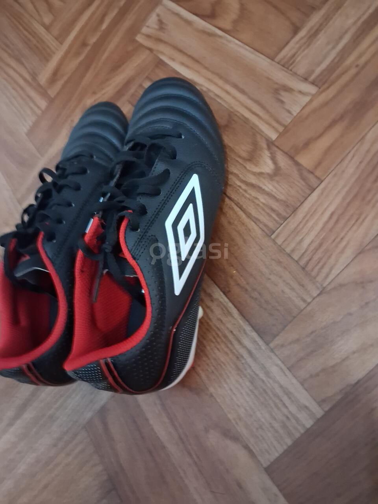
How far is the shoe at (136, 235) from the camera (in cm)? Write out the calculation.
Edges: (176, 78), (120, 394)
True size across the view ~ 26.0 cm
Size in pixels = sqrt((176 - 120)**2 + (394 - 78)**2) = 321 px
Focal length ~ 390 px
Distance from the camera = focal length * true size / size in pixels = 390 * 26.0 / 321 = 31.6 cm
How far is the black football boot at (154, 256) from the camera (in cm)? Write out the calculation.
Edges: (176, 77), (120, 392)
True size across the view ~ 26.0 cm
Size in pixels = sqrt((176 - 120)**2 + (392 - 77)**2) = 320 px
Distance from the camera = focal length * true size / size in pixels = 390 * 26.0 / 320 = 31.7 cm
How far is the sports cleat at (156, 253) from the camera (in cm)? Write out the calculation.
Edges: (177, 78), (121, 394)
True size across the view ~ 26.0 cm
Size in pixels = sqrt((177 - 121)**2 + (394 - 78)**2) = 321 px
Distance from the camera = focal length * true size / size in pixels = 390 * 26.0 / 321 = 31.6 cm
